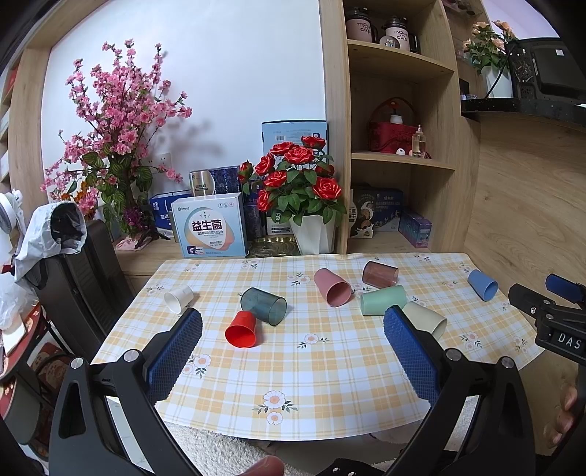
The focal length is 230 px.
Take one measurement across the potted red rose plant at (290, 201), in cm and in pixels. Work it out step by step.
Real size: about 25.1 cm
Edge pixels: (260, 210), (340, 187)
Size in pixels = sqrt((340 - 260)^2 + (210 - 187)^2) = 83 px
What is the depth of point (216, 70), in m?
0.782
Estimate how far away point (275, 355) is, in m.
0.425
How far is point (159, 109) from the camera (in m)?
0.622
